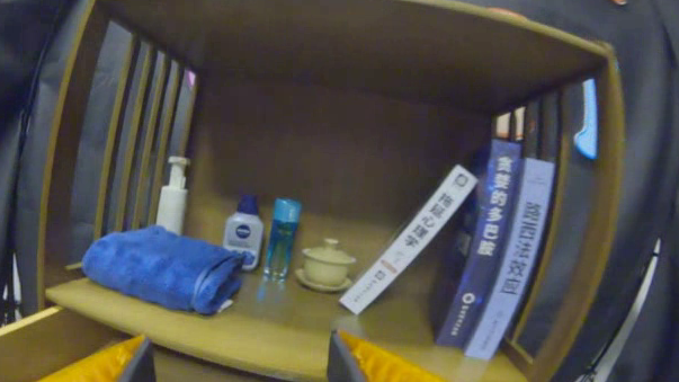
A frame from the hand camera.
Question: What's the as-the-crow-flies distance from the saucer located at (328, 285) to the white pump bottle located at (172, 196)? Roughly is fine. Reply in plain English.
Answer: The real-world distance between the saucer located at (328, 285) and the white pump bottle located at (172, 196) is approximately 11 inches.

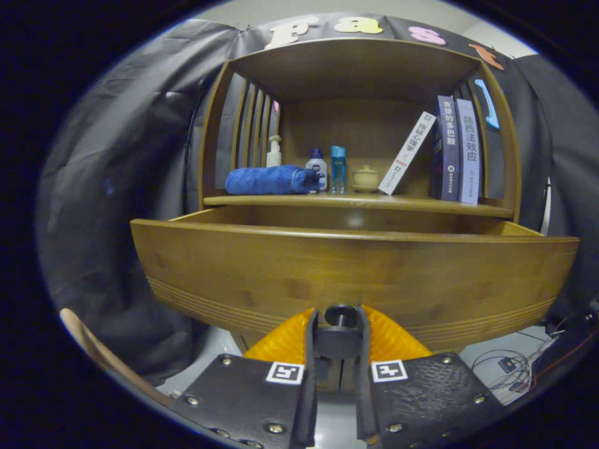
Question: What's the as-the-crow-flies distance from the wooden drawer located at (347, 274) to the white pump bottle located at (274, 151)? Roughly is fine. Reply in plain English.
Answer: The real-world distance between the wooden drawer located at (347, 274) and the white pump bottle located at (274, 151) is approximately 20 inches.

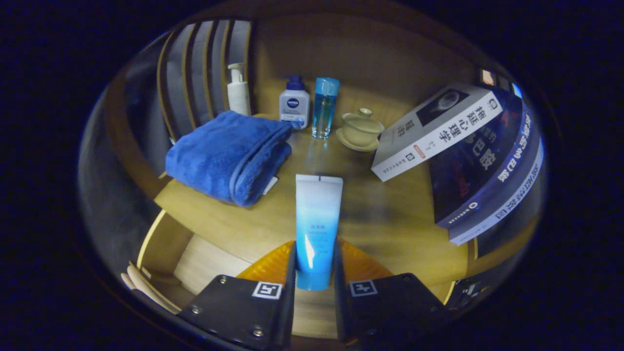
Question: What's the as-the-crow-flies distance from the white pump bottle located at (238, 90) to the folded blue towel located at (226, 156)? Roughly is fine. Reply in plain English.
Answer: The real-world distance between the white pump bottle located at (238, 90) and the folded blue towel located at (226, 156) is approximately 8 inches.

